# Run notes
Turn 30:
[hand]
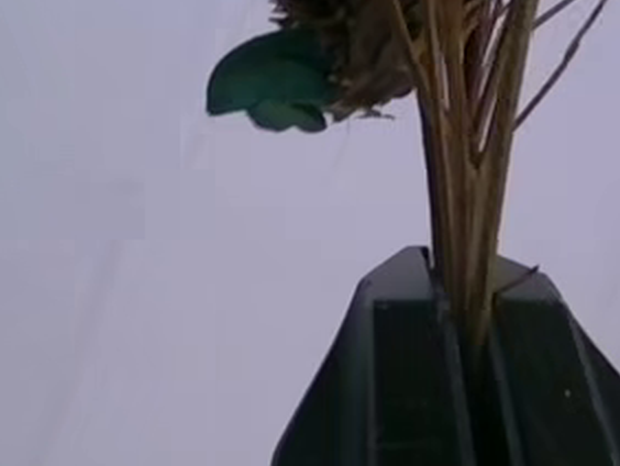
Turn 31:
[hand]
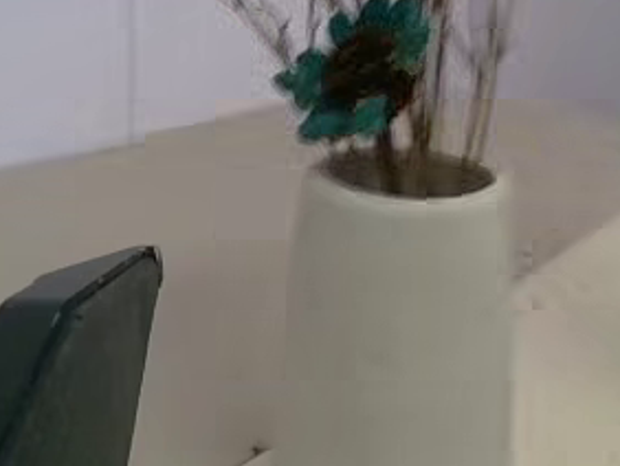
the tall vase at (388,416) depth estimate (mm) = 213
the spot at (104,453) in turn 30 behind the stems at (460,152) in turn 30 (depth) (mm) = 446
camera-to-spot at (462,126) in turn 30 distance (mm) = 85
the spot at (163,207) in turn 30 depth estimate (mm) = 517
